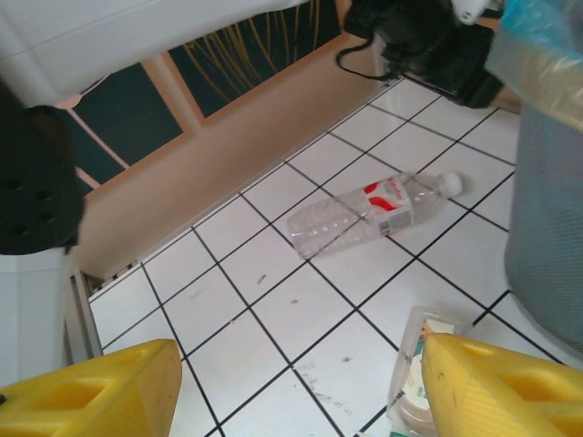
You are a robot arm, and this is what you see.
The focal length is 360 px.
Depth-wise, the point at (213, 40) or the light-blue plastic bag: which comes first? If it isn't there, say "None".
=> The light-blue plastic bag is the nearer one.
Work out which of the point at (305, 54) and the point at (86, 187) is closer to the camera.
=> The point at (86, 187) is the nearer one.
